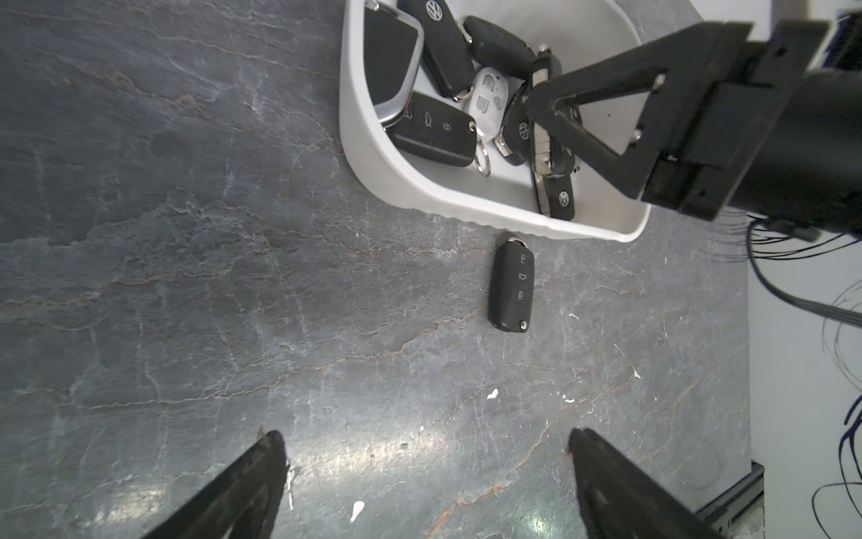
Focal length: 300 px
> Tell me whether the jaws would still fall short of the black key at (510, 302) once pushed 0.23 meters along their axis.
No.
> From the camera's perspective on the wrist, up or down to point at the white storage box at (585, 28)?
The answer is up.
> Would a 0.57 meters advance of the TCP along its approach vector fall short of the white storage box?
No.
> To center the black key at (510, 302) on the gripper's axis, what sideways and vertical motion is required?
Go 0.062 meters right and 0.032 meters down.
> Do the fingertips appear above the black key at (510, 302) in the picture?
No.
